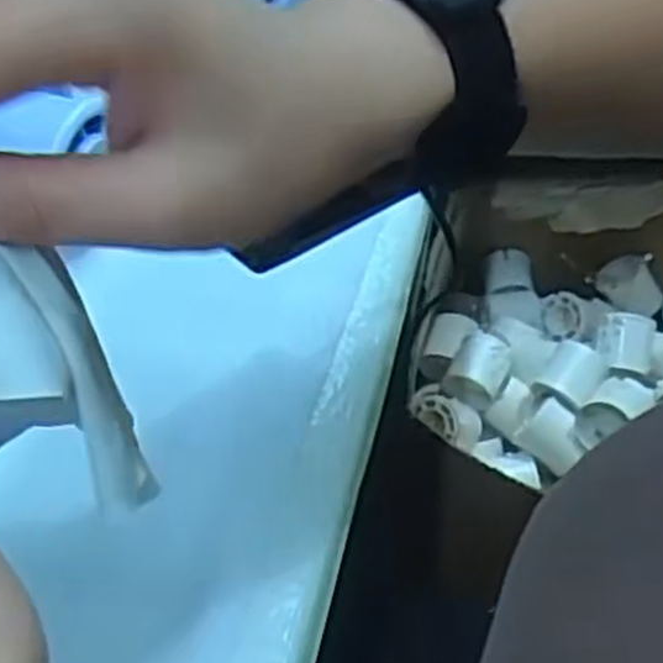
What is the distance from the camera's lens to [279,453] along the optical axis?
1.132 feet

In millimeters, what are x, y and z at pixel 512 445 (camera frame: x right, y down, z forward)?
(167, 106, 922)

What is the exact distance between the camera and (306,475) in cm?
34.4

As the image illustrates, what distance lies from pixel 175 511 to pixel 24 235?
0.150m

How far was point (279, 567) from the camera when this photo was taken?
315mm

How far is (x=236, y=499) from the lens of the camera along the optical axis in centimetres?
32.7

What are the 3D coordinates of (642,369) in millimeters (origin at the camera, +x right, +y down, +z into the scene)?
(289, 37, 938)

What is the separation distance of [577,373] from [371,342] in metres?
0.558

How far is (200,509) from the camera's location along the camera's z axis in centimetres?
31.9

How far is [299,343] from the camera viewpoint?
0.367 metres

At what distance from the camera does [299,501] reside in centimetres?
33.6

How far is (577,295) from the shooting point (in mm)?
1057

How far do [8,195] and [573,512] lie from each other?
0.450 feet

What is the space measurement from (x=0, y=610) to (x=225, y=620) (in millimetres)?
130

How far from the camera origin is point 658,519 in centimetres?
19.7

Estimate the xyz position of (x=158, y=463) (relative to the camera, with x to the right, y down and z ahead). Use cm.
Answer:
(-5.8, 4.4, 32.3)
